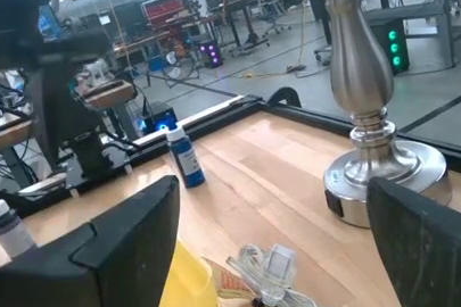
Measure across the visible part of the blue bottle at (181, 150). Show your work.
Real span ~ 9.5 cm
Opposite edges: (173, 129), (196, 186)
Span in the image = sqrt((196 - 173)**2 + (186 - 129)**2) = 61 px
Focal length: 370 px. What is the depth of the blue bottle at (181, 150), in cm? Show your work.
Distance = focal length * real span / span in the image = 370 * 9.5 / 61 = 57.6 cm
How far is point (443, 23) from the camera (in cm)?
295.7
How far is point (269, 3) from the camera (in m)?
4.601
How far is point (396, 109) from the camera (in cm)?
249.3
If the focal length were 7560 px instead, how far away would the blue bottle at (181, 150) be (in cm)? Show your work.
Distance = focal length * real span / span in the image = 7560 * 9.5 / 61 = 1177.4 cm
